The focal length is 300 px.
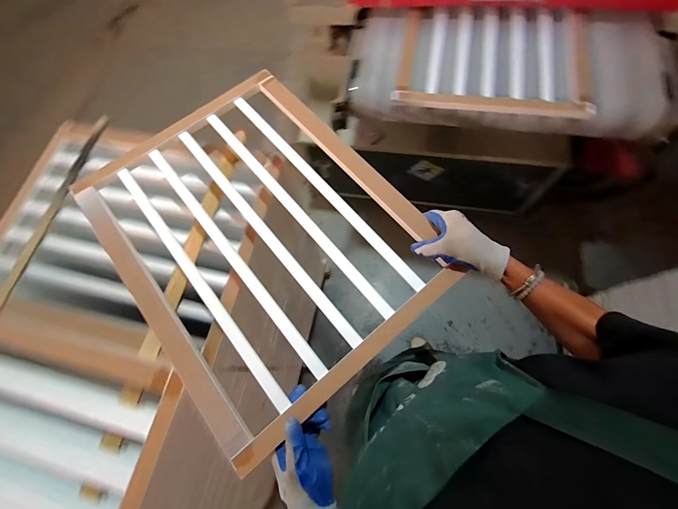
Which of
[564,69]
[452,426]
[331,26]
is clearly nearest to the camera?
[452,426]

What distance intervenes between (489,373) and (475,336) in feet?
4.259

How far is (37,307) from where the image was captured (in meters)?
0.667

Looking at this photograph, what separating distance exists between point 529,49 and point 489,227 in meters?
0.883

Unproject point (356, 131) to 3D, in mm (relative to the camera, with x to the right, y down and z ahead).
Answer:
(72, -504, 1236)

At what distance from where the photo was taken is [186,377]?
450 mm

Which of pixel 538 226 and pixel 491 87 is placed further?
pixel 538 226

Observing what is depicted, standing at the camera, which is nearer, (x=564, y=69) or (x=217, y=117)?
(x=217, y=117)

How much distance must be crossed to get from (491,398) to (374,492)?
0.147 m

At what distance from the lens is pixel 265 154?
0.695 m

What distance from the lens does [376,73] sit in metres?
0.856

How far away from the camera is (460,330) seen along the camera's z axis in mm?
1487

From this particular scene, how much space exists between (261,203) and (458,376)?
50.3 centimetres

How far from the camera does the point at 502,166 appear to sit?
4.287 ft

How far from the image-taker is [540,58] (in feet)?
2.626

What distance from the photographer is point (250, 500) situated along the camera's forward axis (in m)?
0.933

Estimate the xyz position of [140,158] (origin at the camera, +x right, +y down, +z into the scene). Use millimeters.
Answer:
(-409, -197, 622)

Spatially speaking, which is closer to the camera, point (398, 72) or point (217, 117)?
point (217, 117)

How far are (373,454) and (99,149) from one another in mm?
900

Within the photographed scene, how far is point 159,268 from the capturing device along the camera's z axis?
0.622m

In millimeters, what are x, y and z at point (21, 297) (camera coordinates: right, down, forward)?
(-698, 95, 664)

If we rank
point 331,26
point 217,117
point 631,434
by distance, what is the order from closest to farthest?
1. point 631,434
2. point 217,117
3. point 331,26

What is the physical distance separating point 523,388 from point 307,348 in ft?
0.964
